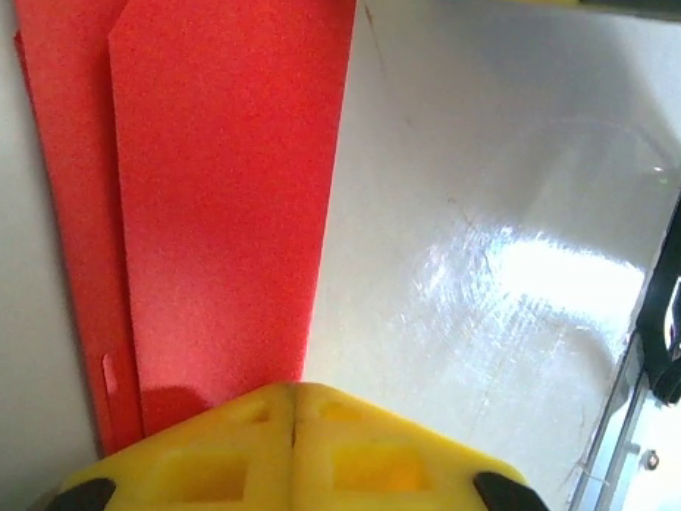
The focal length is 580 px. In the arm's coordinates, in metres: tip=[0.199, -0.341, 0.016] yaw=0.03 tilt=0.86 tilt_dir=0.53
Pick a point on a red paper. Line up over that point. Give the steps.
Red paper: pixel (232, 35)
Spot straight below the gripper: (277, 408)
Offset right in the image ≈ -0.012 m
Offset up in the image ≈ 0.058 m
Image right, in the arm's axes = (cos(yaw), sin(yaw)) = (cos(0.03), sin(0.03)) = (1.000, 0.030)
Image up, in the arm's axes = (-sin(yaw), cos(yaw)) = (-0.030, 1.000)
Move = offset right × image right + offset up × image up = -0.012 × (1.000, 0.030) + 0.058 × (-0.030, 1.000) = (-0.014, 0.058) m
Target = tip + move = (0.199, -0.341) + (-0.014, 0.058) = (0.185, -0.283) m
Length of the move = √((-0.014)² + 0.058²) = 0.060 m
Lined up to begin with (within 0.02 m)? 0.060 ≥ 0.02, so no
